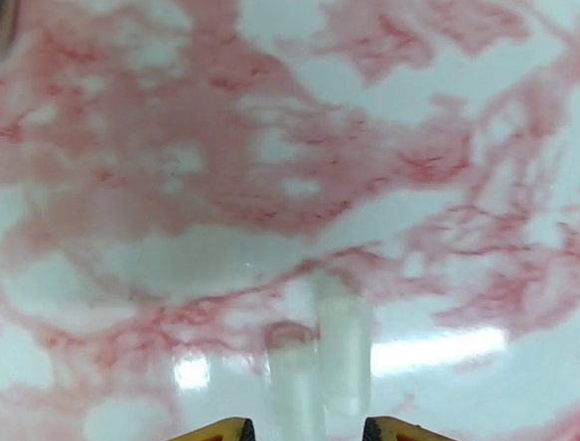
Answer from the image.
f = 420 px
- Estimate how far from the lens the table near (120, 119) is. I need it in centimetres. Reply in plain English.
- Along the camera's viewing axis, the table near (120, 119) is 10.3 cm out.
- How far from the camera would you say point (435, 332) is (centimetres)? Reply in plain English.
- The distance between the lens and point (435, 332) is 13.0 cm.
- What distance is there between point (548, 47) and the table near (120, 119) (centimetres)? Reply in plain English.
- The real-world distance between point (548, 47) and the table near (120, 119) is approximately 13.3 cm.
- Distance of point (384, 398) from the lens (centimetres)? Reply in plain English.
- Along the camera's viewing axis, point (384, 398) is 13.5 cm out.
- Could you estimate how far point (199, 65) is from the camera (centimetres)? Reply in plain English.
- The distance between the lens and point (199, 65) is 10.2 cm.
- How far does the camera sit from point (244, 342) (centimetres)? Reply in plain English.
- The distance between the lens and point (244, 342) is 12.3 cm.
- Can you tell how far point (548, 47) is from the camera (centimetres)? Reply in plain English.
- From the lens, point (548, 47) is about 10.9 cm away.
